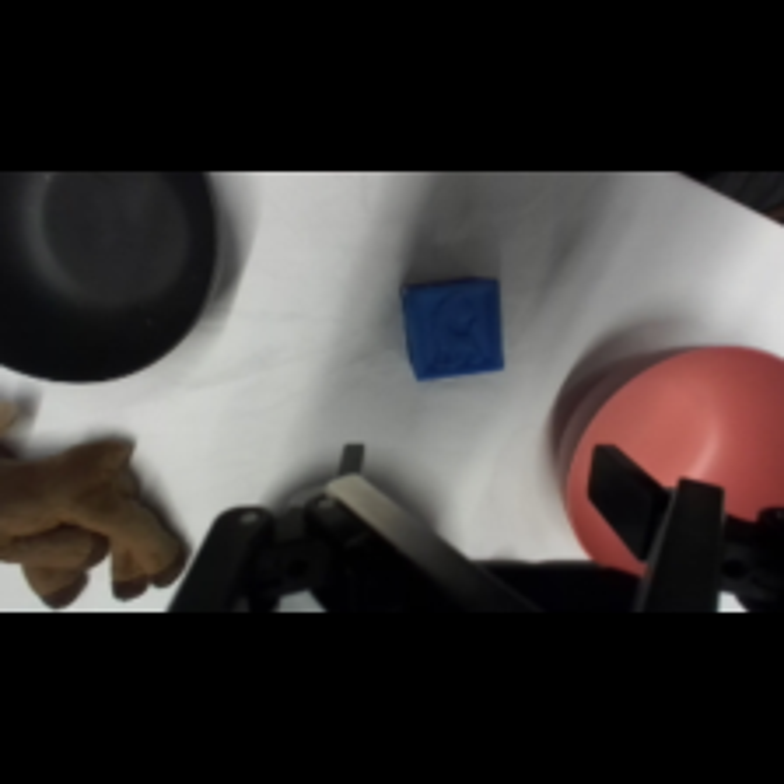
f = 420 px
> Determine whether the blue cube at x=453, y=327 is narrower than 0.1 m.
yes
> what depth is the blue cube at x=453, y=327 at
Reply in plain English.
It's 0.255 m away.
